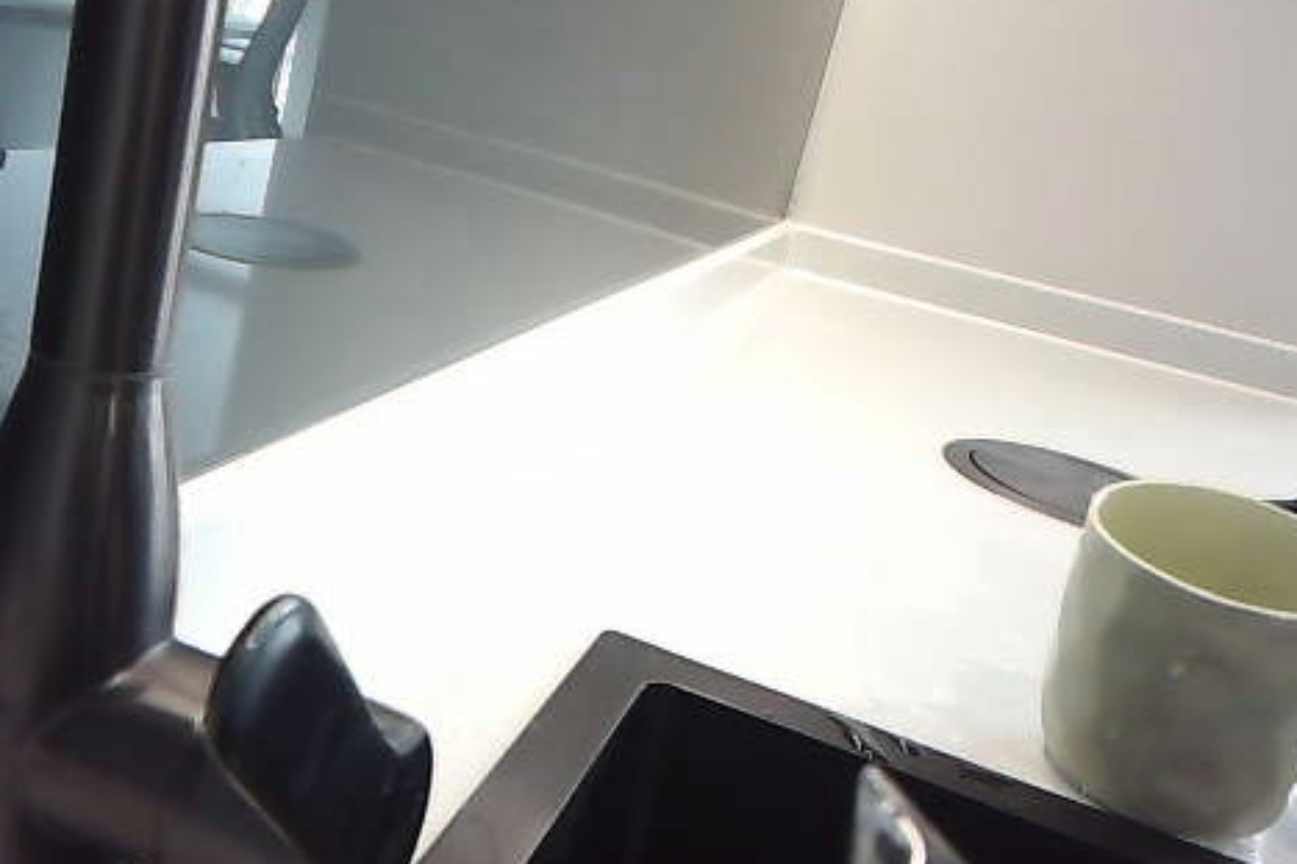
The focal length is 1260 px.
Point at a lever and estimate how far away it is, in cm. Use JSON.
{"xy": [293, 776], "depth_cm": 17.4}
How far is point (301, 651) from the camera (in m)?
0.168
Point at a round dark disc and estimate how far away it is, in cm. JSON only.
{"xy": [1040, 473], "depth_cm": 79.5}
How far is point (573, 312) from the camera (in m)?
0.769
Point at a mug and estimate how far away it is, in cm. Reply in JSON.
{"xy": [1203, 659], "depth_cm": 41.2}
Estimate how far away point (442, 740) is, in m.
0.381
